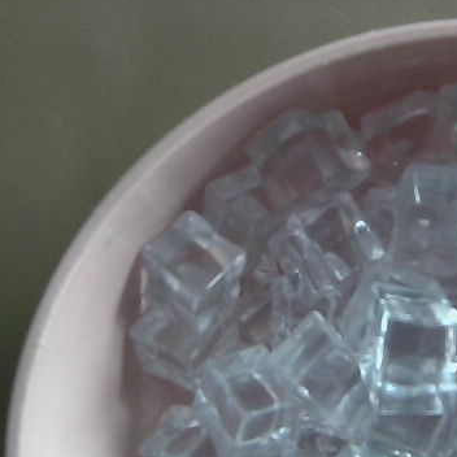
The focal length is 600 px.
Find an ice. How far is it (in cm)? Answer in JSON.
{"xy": [436, 238], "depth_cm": 15.7}
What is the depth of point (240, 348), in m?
0.177
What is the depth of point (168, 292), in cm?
16.4
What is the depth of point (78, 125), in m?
0.215
